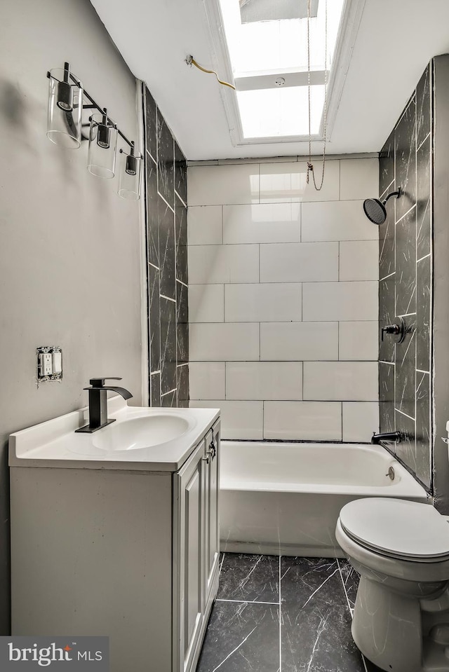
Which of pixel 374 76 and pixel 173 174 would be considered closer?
pixel 374 76

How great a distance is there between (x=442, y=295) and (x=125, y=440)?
5.28 ft

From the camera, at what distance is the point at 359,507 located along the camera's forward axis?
1.65 metres

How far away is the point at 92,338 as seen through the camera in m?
1.57

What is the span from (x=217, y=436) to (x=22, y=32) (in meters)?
1.55

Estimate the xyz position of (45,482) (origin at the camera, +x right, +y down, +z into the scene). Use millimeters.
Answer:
(-479, 392, 1063)

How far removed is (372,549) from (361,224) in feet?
7.33

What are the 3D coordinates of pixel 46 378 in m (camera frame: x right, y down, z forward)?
(-0.57, 0.14, 1.27)

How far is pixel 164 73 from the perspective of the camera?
6.68ft

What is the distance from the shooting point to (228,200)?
9.90 ft

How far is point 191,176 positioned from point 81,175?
171 cm

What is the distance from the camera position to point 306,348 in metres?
2.95

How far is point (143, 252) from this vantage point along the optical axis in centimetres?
212

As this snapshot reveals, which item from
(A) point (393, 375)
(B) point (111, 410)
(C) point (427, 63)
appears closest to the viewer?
(B) point (111, 410)

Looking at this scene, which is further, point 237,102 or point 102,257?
point 237,102

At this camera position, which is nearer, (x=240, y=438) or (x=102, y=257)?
(x=102, y=257)

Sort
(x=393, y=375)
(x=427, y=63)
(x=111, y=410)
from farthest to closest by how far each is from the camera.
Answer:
(x=393, y=375) > (x=427, y=63) > (x=111, y=410)

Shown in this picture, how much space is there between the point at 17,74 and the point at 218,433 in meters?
1.45

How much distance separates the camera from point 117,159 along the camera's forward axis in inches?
67.2

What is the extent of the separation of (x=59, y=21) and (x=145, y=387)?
155cm

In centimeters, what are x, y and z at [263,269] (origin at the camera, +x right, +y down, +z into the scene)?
(29, -50, 298)

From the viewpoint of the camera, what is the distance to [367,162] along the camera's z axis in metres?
2.90

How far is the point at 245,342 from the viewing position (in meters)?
3.01
